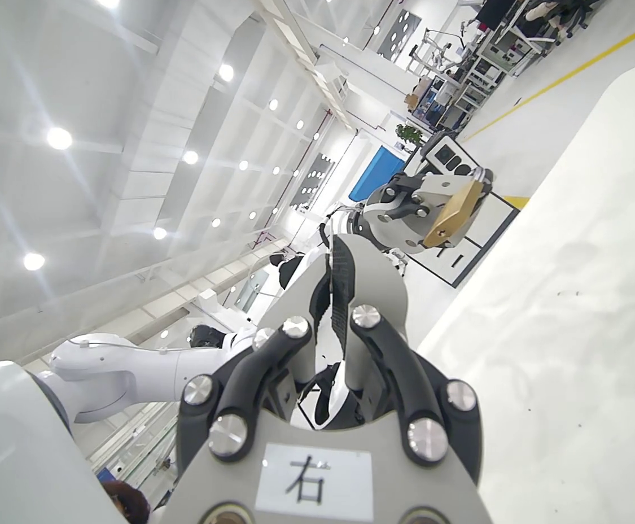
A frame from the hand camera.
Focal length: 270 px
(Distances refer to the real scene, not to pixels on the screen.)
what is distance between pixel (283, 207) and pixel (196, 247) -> The distance is about 90.9 inches.
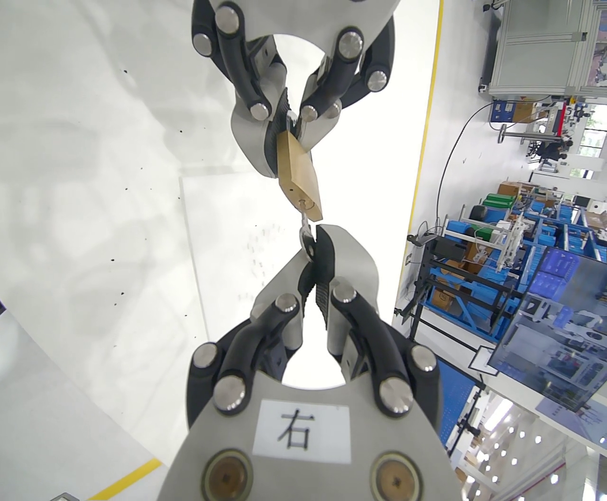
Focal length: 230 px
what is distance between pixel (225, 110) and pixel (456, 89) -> The distance is about 109.6 inches.
